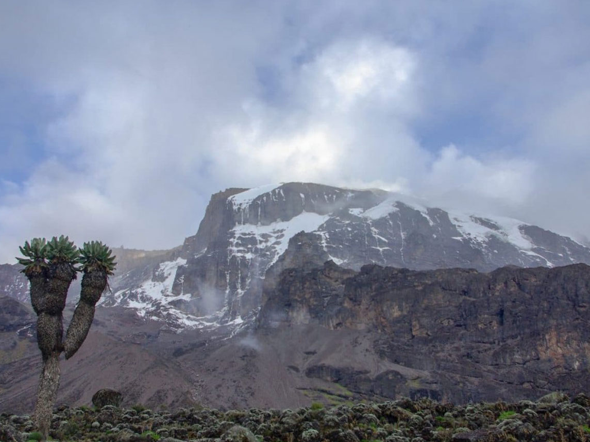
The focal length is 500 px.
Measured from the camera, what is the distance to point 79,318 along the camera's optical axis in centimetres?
3061

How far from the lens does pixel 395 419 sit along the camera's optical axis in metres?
30.2

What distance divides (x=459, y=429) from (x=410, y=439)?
2401mm

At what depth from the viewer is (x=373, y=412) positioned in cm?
3171

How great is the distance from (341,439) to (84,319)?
1800cm

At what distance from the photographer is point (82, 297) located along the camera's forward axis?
31216 mm

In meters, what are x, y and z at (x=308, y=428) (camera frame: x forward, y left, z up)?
(25.87, -0.73, -10.92)

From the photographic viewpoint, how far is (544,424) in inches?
880

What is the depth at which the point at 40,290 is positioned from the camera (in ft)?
98.2

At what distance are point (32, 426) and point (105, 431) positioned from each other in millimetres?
5093

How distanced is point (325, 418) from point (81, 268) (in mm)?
17592

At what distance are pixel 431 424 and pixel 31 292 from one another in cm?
2433

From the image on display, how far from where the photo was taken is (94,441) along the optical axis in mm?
27518

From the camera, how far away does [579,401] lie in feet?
103

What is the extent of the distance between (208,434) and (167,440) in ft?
66.6

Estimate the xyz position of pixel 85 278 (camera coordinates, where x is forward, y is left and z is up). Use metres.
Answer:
(31.46, 13.21, -3.64)

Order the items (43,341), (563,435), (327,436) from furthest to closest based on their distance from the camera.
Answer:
(43,341) > (327,436) > (563,435)

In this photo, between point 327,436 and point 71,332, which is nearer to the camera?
point 327,436

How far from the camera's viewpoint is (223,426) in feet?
89.5

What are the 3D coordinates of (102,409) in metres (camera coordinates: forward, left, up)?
(41.63, 16.22, -15.96)

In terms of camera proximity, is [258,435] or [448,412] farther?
[448,412]

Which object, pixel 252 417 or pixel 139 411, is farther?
pixel 139 411

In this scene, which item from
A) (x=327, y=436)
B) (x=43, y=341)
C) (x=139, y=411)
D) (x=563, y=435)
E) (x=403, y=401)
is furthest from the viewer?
(x=139, y=411)
